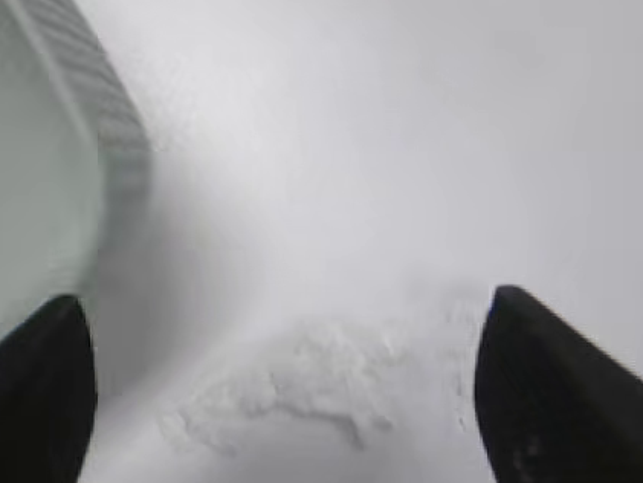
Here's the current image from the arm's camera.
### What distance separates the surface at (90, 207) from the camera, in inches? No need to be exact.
12

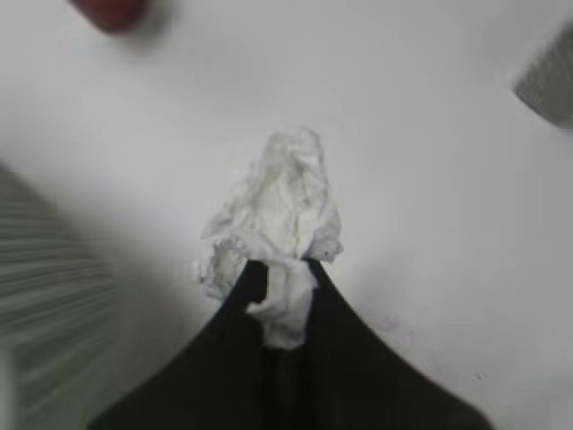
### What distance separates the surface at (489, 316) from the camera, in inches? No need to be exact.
10

